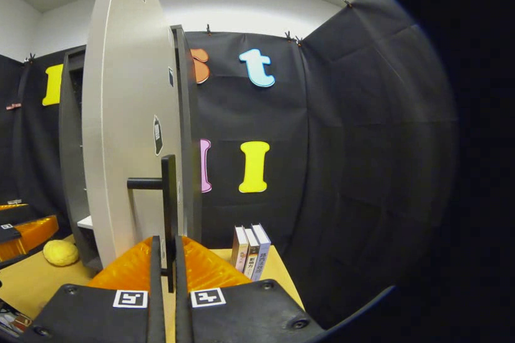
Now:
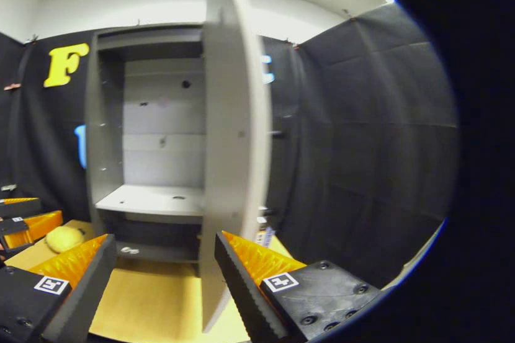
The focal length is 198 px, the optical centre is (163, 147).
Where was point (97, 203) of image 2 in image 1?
[78, 221]
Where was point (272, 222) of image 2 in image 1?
[276, 238]
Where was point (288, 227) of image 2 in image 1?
[296, 244]
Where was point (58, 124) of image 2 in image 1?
[57, 141]
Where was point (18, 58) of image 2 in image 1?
[18, 78]
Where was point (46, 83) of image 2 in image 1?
[44, 101]
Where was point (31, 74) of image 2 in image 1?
[30, 93]
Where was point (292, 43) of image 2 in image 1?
[294, 40]
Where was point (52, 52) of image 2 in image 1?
[48, 70]
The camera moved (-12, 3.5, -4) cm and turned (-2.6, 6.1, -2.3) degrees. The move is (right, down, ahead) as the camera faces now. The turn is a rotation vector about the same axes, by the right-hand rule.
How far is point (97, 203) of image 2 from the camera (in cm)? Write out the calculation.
Same point in image 1: (78, 221)
Lens distortion: too large to triangulate
Estimated depth ~ 53.2 cm
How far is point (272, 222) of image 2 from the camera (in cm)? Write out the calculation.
Same point in image 1: (276, 238)
Lens distortion: too large to triangulate
Estimated depth ~ 98.6 cm
